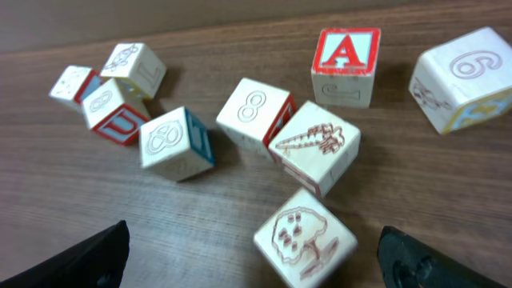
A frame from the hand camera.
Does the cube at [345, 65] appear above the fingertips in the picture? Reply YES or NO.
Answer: YES
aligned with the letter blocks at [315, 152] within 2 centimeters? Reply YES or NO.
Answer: NO
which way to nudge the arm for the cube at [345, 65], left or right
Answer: right
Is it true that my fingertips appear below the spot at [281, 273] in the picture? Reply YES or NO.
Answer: NO
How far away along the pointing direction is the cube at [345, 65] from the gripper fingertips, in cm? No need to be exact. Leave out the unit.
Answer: 6
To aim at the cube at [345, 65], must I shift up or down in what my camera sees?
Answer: up
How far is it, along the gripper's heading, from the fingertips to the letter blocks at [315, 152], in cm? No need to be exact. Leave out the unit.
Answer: 3
